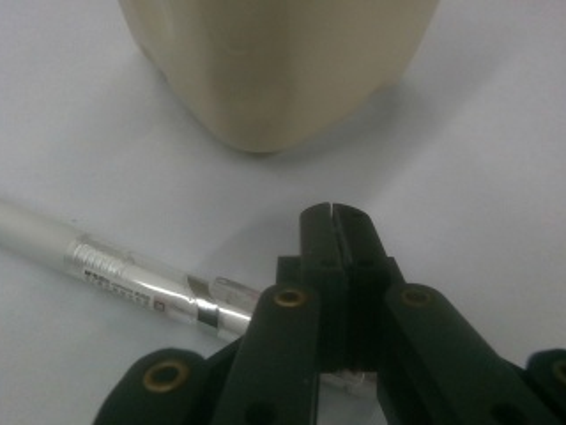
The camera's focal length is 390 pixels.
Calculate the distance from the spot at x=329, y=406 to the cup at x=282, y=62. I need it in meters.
My estimate is 0.079 meters.
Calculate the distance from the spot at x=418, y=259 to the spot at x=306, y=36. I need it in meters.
My estimate is 0.071 meters.
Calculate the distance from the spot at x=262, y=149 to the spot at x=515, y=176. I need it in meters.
My estimate is 0.089 meters.
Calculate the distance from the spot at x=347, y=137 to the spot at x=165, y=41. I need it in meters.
My estimate is 0.065 meters.
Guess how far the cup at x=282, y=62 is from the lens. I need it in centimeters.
8.7 centimeters, roughly.
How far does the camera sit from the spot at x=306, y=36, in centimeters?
8.3 centimeters.
